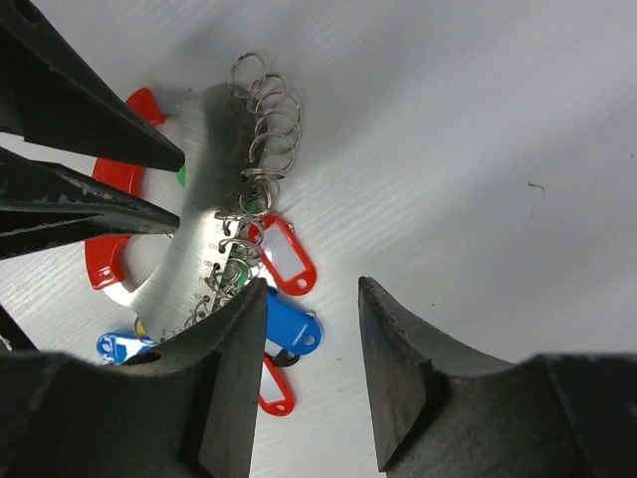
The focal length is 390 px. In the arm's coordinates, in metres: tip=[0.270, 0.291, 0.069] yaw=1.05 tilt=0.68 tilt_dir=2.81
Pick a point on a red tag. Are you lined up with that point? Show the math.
Red tag: at (286, 259)
Where the gripper would land if lowered vertically: (330, 247)
Gap right in the image: about -0.023 m
Gap up in the image: about -0.008 m
Image right, in the arm's axes = (cos(yaw), sin(yaw)) = (cos(1.05), sin(1.05)) = (0.498, 0.867)
Image up, in the arm's axes = (-sin(yaw), cos(yaw)) = (-0.867, 0.498)
Move = gap right * image right + gap up * image up = -0.023 * (0.498, 0.867) + (-0.008) * (-0.867, 0.498) = (-0.005, -0.024) m
New position = tip + move = (0.270, 0.291) + (-0.005, -0.024) = (0.265, 0.267) m
Length of the move = sqrt((-0.005)^2 + (-0.024)^2) = 0.025 m
Lined up (within 0.02 m)? 0.025 >= 0.02, so no
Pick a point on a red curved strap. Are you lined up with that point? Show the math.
Red curved strap: at (105, 249)
Where the gripper would land if lowered vertically: (330, 247)
Gap right in the image: about -0.127 m
Gap up in the image: about -0.005 m
Image right, in the arm's axes = (cos(yaw), sin(yaw)) = (cos(1.05), sin(1.05)) = (0.498, 0.867)
Image up, in the arm's axes = (-sin(yaw), cos(yaw)) = (-0.867, 0.498)
Move = gap right * image right + gap up * image up = -0.127 * (0.498, 0.867) + (-0.005) * (-0.867, 0.498) = (-0.059, -0.113) m
New position = tip + move = (0.270, 0.291) + (-0.059, -0.113) = (0.211, 0.178) m
Length of the move = sqrt((-0.059)^2 + (-0.113)^2) = 0.127 m
Lined up (within 0.02 m)? 0.127 >= 0.02, so no
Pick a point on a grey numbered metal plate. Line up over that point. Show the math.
Grey numbered metal plate: at (217, 124)
Where the gripper would land if lowered vertically: (330, 247)
Gap right in the image: about -0.058 m
Gap up in the image: about 0.063 m
Image right, in the arm's axes = (cos(yaw), sin(yaw)) = (cos(1.05), sin(1.05)) = (0.498, 0.867)
Image up, in the arm's axes = (-sin(yaw), cos(yaw)) = (-0.867, 0.498)
Move = gap right * image right + gap up * image up = -0.058 * (0.498, 0.867) + 0.063 * (-0.867, 0.498) = (-0.084, -0.019) m
New position = tip + move = (0.270, 0.291) + (-0.084, -0.019) = (0.186, 0.272) m
Length of the move = sqrt((-0.084)^2 + (-0.019)^2) = 0.086 m
Lined up already (within 0.02 m)? 0.086 >= 0.02, so no
